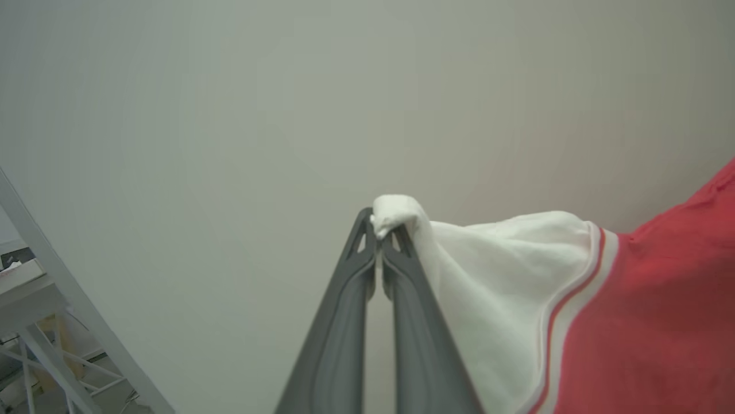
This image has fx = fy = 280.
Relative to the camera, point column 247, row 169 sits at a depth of 337 mm.
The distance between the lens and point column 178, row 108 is 322 mm.
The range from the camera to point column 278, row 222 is 354 mm.
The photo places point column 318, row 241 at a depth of 371 mm.
